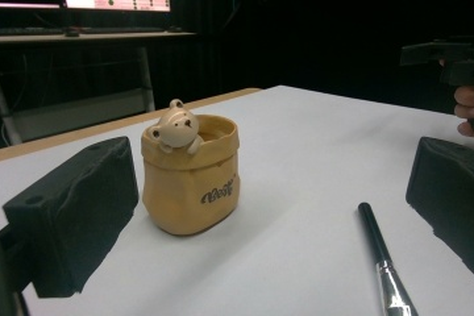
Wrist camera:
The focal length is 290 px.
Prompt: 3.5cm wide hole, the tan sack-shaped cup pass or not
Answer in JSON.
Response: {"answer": false}

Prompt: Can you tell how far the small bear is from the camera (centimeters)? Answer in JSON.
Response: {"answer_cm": 18.6}

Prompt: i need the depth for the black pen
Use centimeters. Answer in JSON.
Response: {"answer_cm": 17.3}

